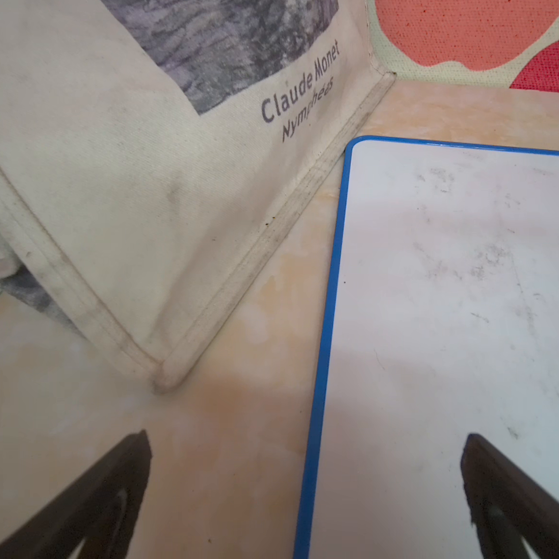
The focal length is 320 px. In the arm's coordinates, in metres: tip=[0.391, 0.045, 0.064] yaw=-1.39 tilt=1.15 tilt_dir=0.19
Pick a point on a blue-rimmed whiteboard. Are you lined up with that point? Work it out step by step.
Blue-rimmed whiteboard: pixel (524, 321)
Where the gripper would land if lowered vertically: (308, 476)
Error right in the picture ≈ 0.117 m
Error up in the picture ≈ 0.067 m
Picture right, in the arm's axes = (cos(yaw), sin(yaw)) = (cos(-1.39), sin(-1.39)) = (0.180, -0.984)
Picture up, in the arm's axes = (-sin(yaw), cos(yaw)) = (0.984, 0.180)
Move = error right × picture right + error up × picture up = 0.117 × (0.180, -0.984) + 0.067 × (0.984, 0.180) = (0.087, -0.103) m
Target = tip + move = (0.391, 0.045) + (0.087, -0.103) = (0.478, -0.058) m
Distance to move = √(0.087² + (-0.103)²) = 0.135 m
Lined up (within 0.02 m)? 0.135 ≥ 0.02, so no
